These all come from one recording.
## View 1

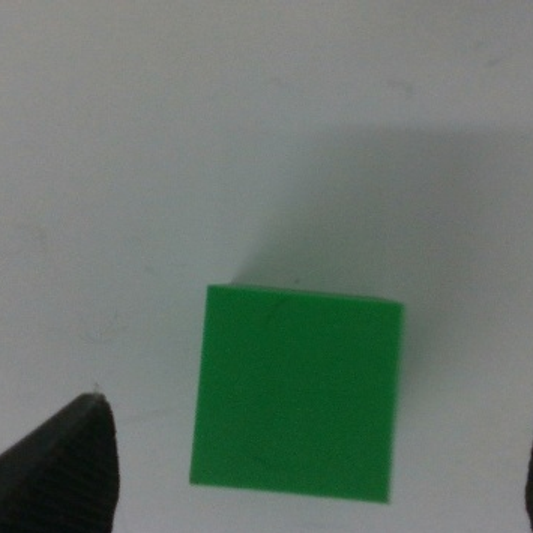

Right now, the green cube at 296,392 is 4.6 cm from the gripper tips.
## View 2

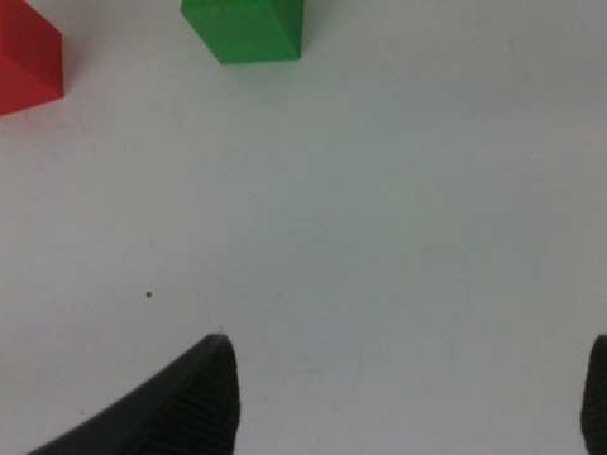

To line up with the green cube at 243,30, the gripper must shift left.
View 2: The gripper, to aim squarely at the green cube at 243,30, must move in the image up.
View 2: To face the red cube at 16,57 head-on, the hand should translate 21.6 cm left and 5.1 cm up.
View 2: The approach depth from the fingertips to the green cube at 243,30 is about 23.8 cm.
